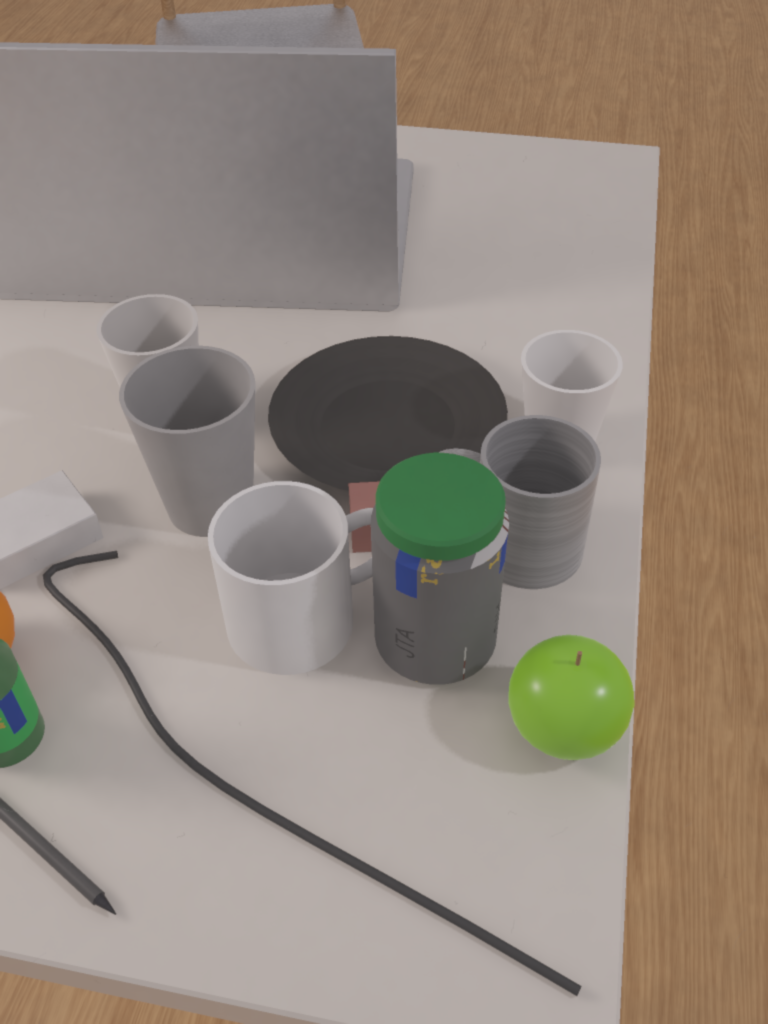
Input: How far off is the mug near (536, 517) from whoever took this picture? Measure in millimetres.
Output: 619mm.
Input: Could you tell me how far apart the cup near (198, 454) and the mug near (536, 517) really are? Measure in millimetres.
Output: 208mm
Input: How far is pixel (128, 95) from me, looking through this camera? Measure in millimetres.
Output: Its depth is about 732mm.
Input: farther from camera: the cup near (198, 454) or the laptop near (202, 175)?
Output: The laptop.
Input: What is the distance between the camera and pixel (193, 268)? Measure in millimetres.
Output: Pixel (193, 268) sits about 851mm away.
